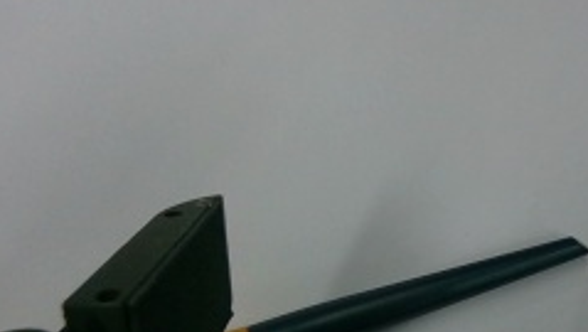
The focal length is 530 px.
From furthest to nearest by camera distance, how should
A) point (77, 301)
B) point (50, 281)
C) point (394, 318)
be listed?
point (50, 281)
point (394, 318)
point (77, 301)

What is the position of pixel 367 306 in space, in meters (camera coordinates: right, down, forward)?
(0.021, 0.039, 0.145)

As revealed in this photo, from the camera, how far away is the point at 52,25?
0.686 feet

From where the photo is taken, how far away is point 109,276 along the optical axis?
7.5cm

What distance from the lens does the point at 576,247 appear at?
14.8 cm

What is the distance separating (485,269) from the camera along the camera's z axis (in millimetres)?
147

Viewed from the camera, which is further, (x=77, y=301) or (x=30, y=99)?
(x=30, y=99)

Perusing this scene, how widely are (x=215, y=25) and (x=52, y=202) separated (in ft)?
0.265

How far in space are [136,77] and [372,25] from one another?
3.33 inches

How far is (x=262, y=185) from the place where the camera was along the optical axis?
17.3cm

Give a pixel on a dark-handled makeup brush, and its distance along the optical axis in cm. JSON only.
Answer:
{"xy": [397, 301], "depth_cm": 14.4}

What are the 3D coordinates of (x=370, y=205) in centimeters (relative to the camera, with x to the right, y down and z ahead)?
(2.4, 1.2, 16.6)

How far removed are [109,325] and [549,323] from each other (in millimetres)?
126

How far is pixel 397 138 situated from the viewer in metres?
0.173

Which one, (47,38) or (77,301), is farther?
(47,38)

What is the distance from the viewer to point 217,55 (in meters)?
0.195

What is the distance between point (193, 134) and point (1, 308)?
7.6cm

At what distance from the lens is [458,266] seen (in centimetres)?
15.1
